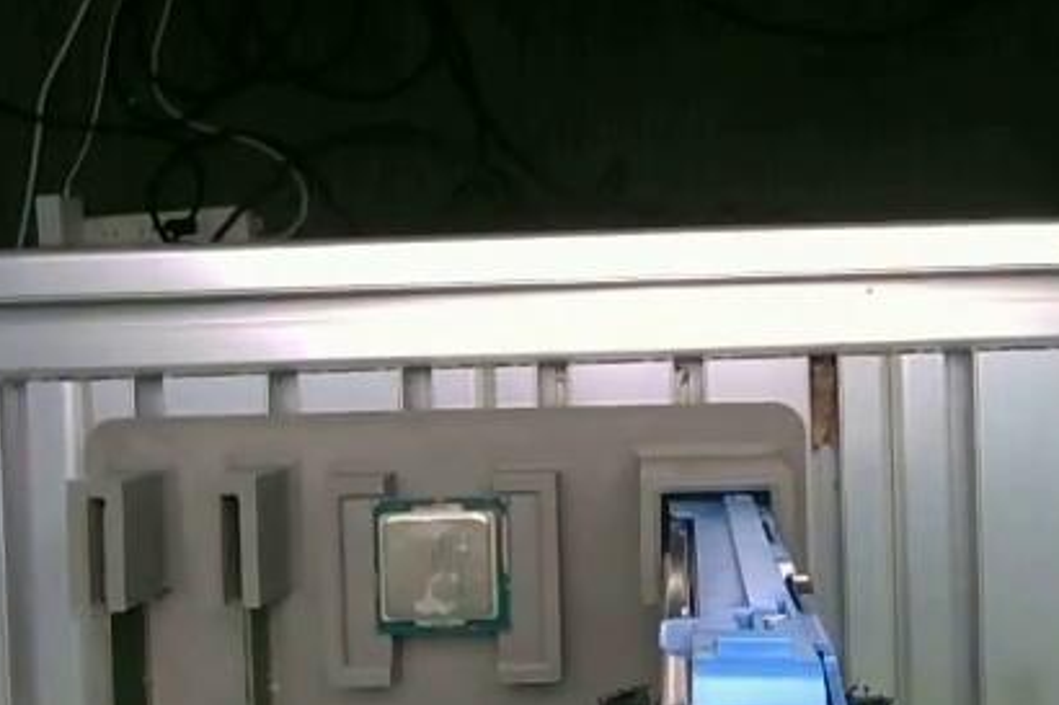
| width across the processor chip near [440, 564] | 3.4 cm |
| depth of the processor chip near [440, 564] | 28.1 cm |
